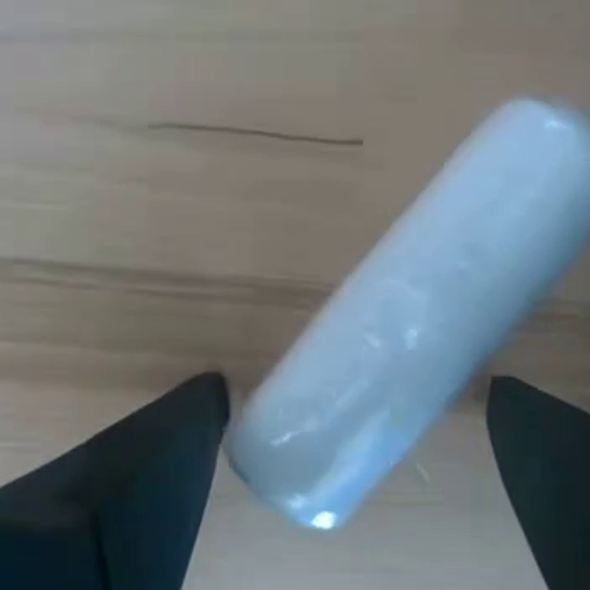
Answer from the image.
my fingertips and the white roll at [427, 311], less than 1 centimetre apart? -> No
